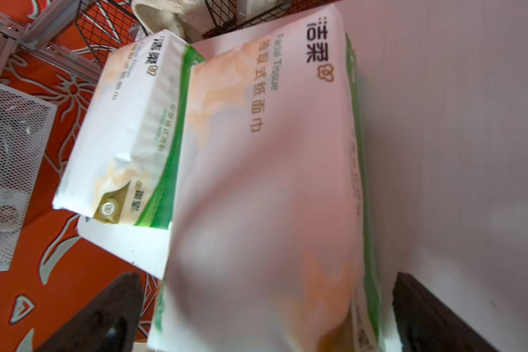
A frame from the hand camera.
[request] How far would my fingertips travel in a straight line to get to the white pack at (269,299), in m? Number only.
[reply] 0.013
